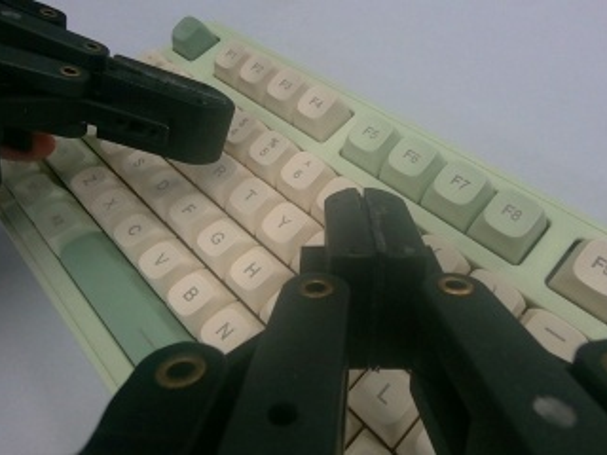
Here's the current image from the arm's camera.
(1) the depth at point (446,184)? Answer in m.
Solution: 0.131
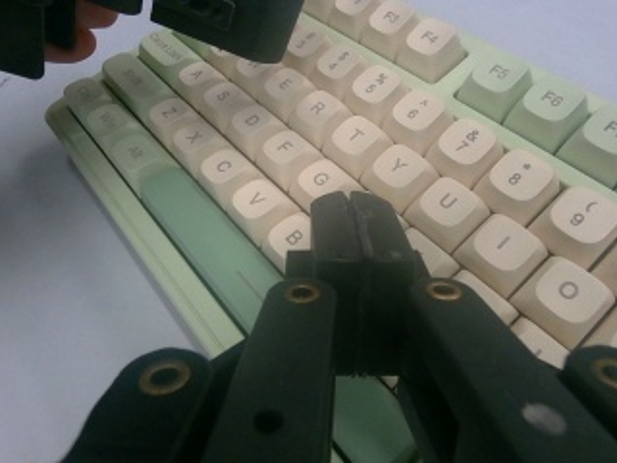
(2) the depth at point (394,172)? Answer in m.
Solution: 0.126
